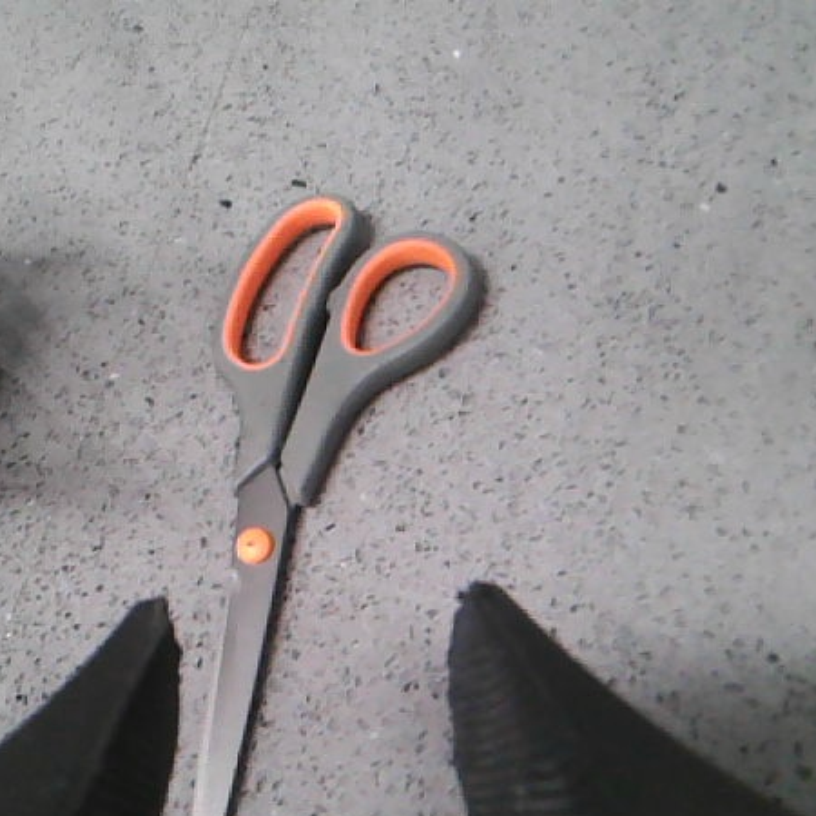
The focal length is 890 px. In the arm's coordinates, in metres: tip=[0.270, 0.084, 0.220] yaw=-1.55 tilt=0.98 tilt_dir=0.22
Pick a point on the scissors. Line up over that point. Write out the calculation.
Scissors: pixel (301, 398)
Going straight down, the gripper lands at: (456, 802)
Gap right in the image ~ -0.031 m
Gap up in the image ~ 0.111 m
Image right, in the arm's axes = (cos(yaw), sin(yaw)) = (cos(-1.55), sin(-1.55)) = (0.021, -1.000)
Image up, in the arm's axes = (-sin(yaw), cos(yaw)) = (1.000, 0.021)
Move = gap right * image right + gap up * image up = -0.031 * (0.021, -1.000) + 0.111 * (1.000, 0.021) = (0.110, 0.033) m
Goal = tip + move = (0.270, 0.084) + (0.110, 0.033) = (0.380, 0.117) m
Length of the move = sqrt(0.110**2 + 0.033**2) = 0.115 m
Lined up before the move (within 0.02 m)? 0.115 >= 0.02, so no
